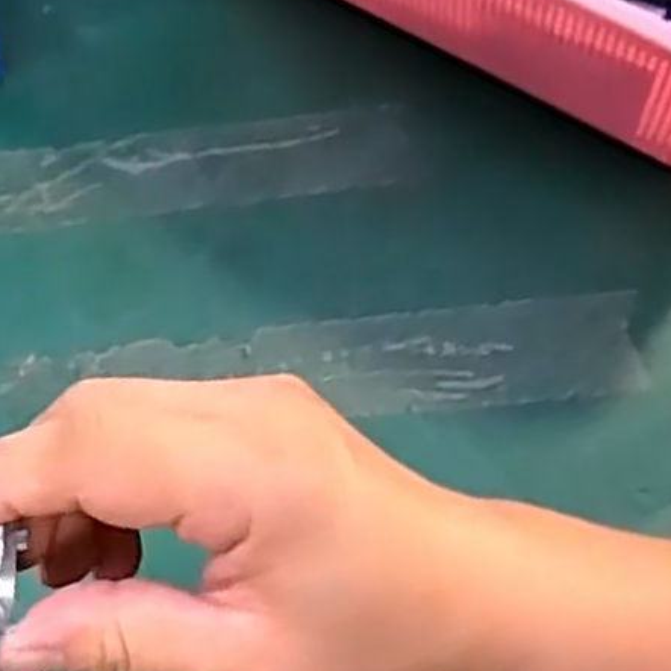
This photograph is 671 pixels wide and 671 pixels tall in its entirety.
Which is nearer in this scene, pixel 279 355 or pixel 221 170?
pixel 279 355

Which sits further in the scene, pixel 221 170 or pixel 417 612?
pixel 221 170

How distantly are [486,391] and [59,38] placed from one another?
24.7cm

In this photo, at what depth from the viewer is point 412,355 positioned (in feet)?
1.275

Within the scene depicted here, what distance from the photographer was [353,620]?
0.224m

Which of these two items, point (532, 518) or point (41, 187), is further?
point (41, 187)

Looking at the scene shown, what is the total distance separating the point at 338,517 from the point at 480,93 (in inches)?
11.65

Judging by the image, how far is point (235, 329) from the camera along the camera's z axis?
1.280 ft

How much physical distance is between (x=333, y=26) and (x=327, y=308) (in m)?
0.165

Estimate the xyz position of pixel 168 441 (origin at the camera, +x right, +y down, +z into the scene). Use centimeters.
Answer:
(-3.3, 2.1, 21.2)

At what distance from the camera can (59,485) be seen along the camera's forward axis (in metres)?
0.211

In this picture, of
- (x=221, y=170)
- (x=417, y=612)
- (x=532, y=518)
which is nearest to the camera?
(x=417, y=612)

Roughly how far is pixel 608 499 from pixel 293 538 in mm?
181

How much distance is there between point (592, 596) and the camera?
0.826ft

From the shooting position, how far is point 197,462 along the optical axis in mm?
210

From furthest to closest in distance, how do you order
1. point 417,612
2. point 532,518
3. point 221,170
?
point 221,170
point 532,518
point 417,612

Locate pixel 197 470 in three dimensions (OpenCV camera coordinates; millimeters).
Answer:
(-27, 26, 210)

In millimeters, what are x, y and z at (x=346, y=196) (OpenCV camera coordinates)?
(4, -57, 436)

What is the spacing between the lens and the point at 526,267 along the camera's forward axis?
0.420m

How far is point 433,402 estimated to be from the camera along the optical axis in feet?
1.254

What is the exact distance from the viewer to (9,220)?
40.8cm

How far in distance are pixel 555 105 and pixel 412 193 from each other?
0.073m

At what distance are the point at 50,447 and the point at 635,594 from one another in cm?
14.2
